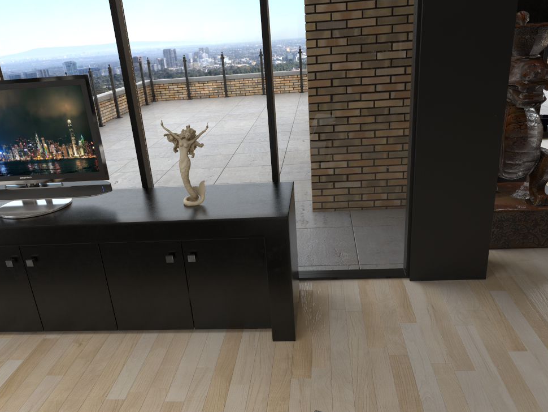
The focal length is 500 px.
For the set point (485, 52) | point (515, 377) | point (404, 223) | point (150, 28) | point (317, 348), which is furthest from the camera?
point (404, 223)

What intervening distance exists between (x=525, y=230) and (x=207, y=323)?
7.83 feet

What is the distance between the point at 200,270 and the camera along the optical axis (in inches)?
107

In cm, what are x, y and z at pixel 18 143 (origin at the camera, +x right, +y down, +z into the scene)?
(-142, -34, 280)

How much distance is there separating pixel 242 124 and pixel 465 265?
1.70 metres

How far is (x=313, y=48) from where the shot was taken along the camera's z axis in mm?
2980

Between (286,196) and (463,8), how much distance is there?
137cm

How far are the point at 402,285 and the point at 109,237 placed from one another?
1856 millimetres

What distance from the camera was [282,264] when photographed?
2574mm

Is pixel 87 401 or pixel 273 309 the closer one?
pixel 87 401

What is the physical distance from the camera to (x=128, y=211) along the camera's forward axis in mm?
2736

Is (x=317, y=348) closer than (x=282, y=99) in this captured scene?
Yes

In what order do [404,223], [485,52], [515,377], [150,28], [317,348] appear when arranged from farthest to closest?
[404,223]
[150,28]
[485,52]
[317,348]
[515,377]

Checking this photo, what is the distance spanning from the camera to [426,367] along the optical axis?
2436mm

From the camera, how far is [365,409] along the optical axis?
218 cm

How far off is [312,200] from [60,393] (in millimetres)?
1849

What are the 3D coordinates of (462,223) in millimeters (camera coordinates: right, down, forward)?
(1187, 113, 3140)

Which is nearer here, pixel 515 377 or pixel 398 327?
pixel 515 377

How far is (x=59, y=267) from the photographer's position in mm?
2789

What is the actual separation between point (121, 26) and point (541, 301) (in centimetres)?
296

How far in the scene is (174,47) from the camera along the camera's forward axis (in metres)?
3.04

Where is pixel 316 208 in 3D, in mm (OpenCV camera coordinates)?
(277, 18, 3293)

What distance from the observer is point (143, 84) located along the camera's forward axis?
3.12m
